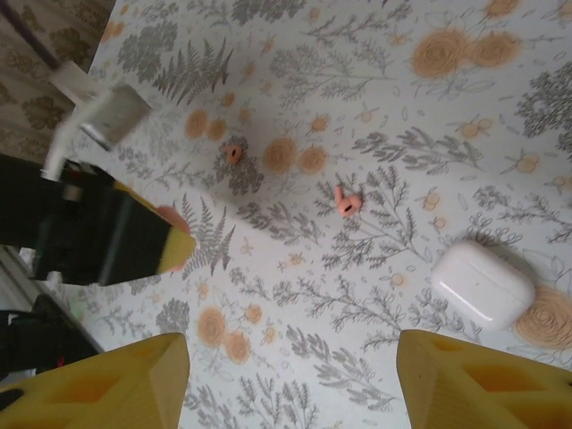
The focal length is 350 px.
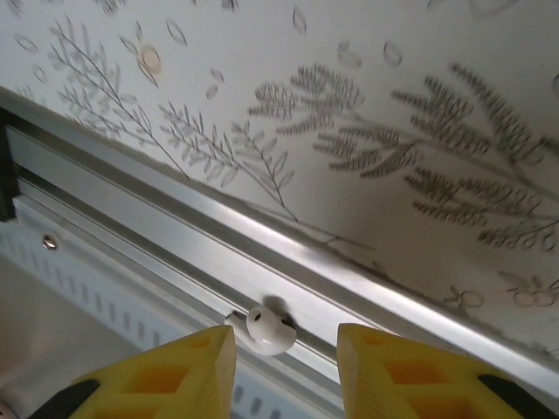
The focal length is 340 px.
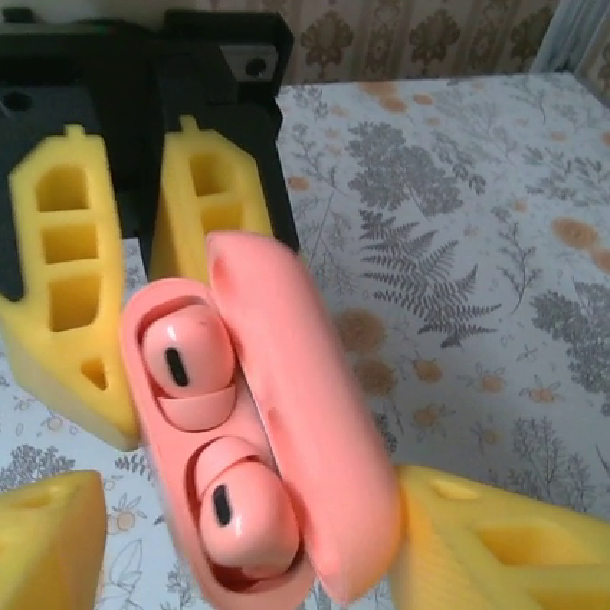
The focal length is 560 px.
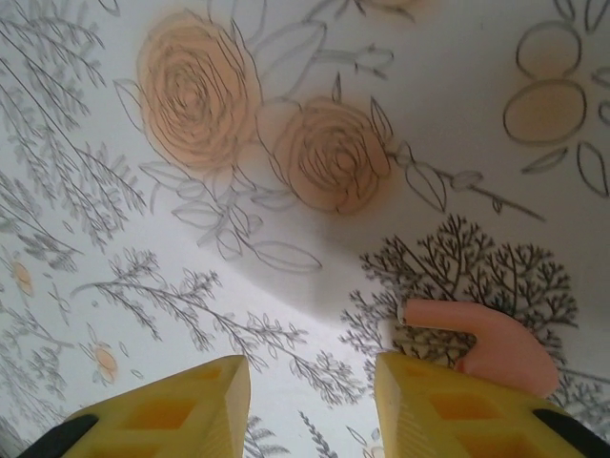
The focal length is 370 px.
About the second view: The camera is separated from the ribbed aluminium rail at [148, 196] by 5.7in.
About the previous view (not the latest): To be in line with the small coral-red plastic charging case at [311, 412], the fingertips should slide 0.4in to the right.
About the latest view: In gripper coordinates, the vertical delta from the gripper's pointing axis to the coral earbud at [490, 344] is 0.6in up.
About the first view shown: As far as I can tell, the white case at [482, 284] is 9.0in from the camera.
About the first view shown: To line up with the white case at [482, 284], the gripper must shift right.
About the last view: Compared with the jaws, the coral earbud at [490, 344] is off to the right.
